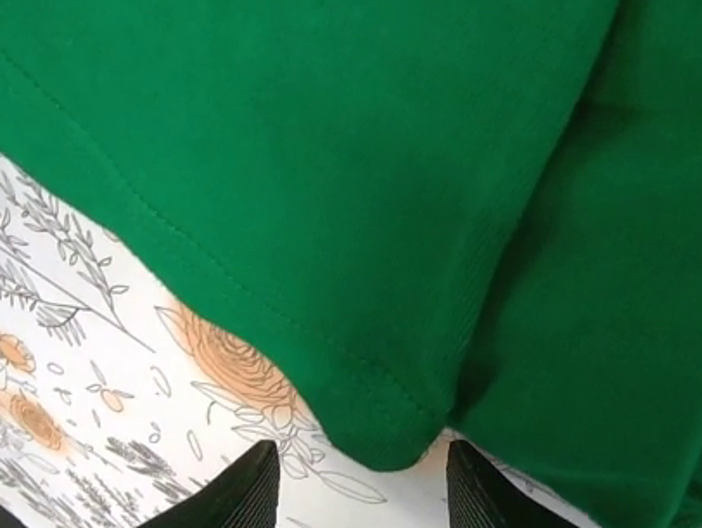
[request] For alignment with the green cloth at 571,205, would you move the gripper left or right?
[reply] Right.
